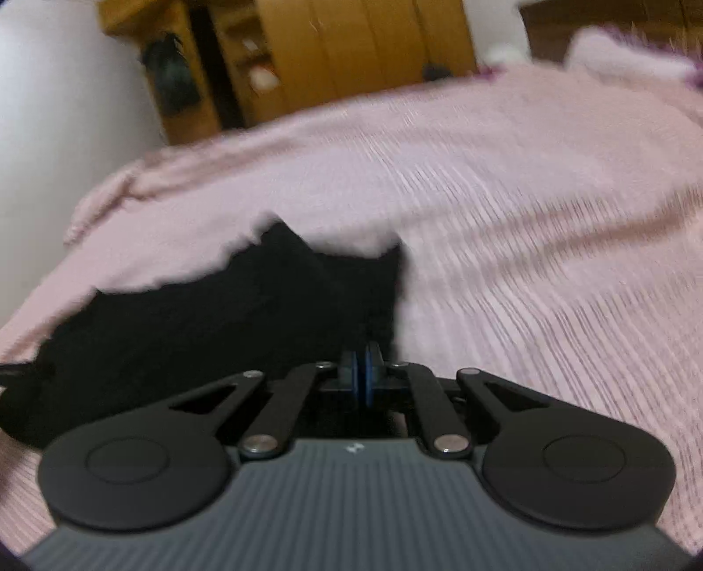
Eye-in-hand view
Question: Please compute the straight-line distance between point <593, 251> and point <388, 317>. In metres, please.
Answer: I'd say 0.169 metres.

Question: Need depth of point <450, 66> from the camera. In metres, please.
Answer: Roughly 2.332 metres.

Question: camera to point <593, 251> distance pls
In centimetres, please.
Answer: 20.6 centimetres or so.

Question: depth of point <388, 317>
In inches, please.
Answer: Close to 8.2 inches.

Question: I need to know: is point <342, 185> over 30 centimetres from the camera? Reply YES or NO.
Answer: YES.

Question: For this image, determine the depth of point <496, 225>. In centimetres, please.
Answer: Close to 25.5 centimetres.

